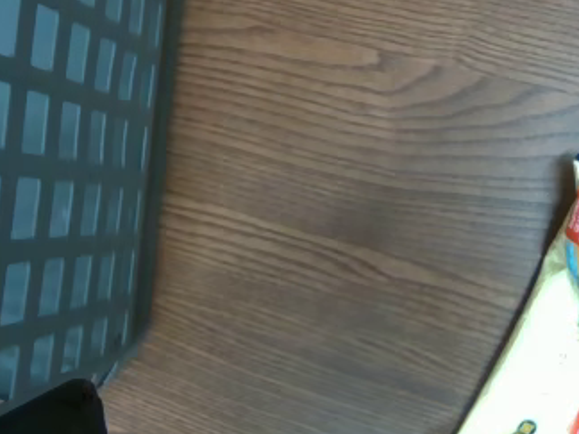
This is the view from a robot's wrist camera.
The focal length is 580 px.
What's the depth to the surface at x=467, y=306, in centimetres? Somewhere near 34.2 centimetres.
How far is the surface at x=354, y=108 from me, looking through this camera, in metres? Somewhere near 0.367 metres.
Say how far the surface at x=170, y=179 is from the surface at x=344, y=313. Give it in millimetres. 147 millimetres or so.
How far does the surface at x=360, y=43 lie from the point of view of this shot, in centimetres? I'd say 36.6 centimetres.
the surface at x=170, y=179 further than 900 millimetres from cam no
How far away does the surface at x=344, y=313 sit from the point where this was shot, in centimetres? The depth is 36.7 centimetres.
